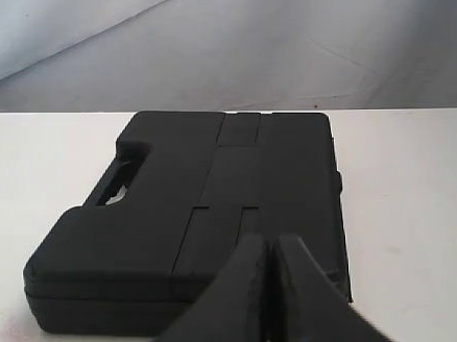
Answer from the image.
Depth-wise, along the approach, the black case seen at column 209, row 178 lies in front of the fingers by 0.30 meters.
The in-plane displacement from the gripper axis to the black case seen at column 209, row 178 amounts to 0.04 meters left and 0.10 meters down.
